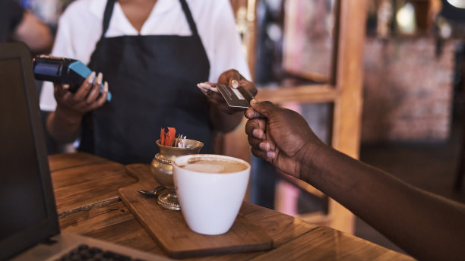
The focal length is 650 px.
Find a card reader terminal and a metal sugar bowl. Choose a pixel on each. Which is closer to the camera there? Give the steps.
Card reader terminal: at (62, 71), depth ≈ 116.7 cm
Metal sugar bowl: at (166, 170), depth ≈ 99.1 cm
Compare the depths: 99.1 < 116.7
Answer: metal sugar bowl
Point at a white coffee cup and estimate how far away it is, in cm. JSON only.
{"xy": [210, 190], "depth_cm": 87.0}
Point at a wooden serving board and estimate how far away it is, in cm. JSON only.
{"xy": [178, 227], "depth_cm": 92.9}
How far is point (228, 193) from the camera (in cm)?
87.8
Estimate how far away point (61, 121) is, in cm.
139.3
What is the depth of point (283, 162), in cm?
103.6
